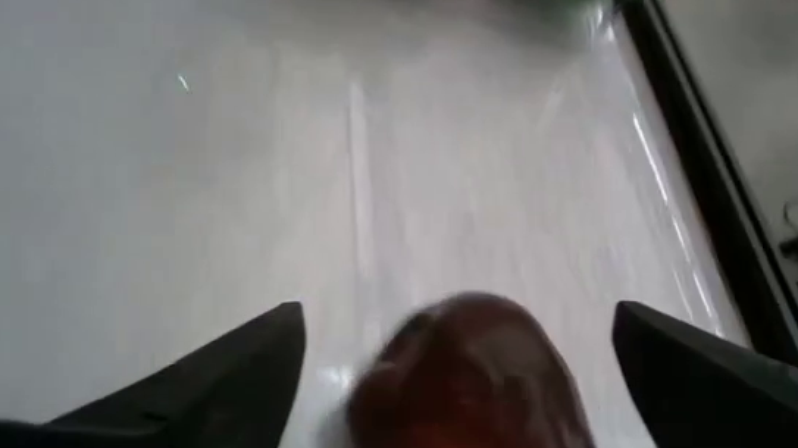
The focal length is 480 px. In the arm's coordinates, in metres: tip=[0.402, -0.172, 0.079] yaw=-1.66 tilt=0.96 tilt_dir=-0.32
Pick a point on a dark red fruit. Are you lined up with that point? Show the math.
Dark red fruit: pixel (472, 395)
Going straight down, the gripper lands at: (412, 367)
Offset right in the picture ≈ 0.014 m
Offset up in the picture ≈ -0.009 m
Picture right, in the arm's axes = (cos(yaw), sin(yaw)) = (cos(-1.66), sin(-1.66)) = (-0.089, -0.996)
Picture up, in the arm's axes = (-sin(yaw), cos(yaw)) = (0.996, -0.089)
Move = offset right × picture right + offset up × picture up = 0.014 × (-0.089, -0.996) + (-0.009) × (0.996, -0.089) = (-0.010, -0.013) m
Target = tip + move = (0.402, -0.172) + (-0.010, -0.013) = (0.392, -0.185) m
Distance to move = √((-0.010)² + (-0.013)²) = 0.016 m
Lined up (within 0.02 m)? 0.016 < 0.02, so yes
